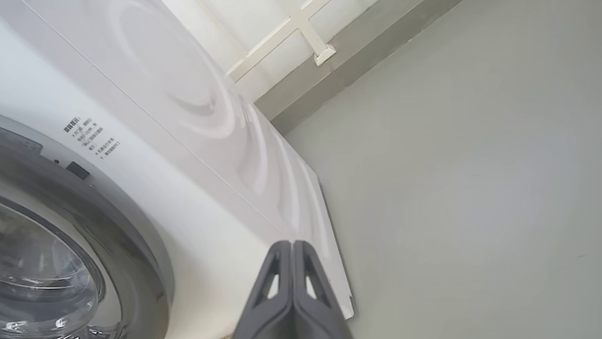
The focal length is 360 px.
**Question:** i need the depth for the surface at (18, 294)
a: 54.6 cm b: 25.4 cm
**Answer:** a

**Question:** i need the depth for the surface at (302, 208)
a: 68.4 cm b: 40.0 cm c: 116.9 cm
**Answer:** a

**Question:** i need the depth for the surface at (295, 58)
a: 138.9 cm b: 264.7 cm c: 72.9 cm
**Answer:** a

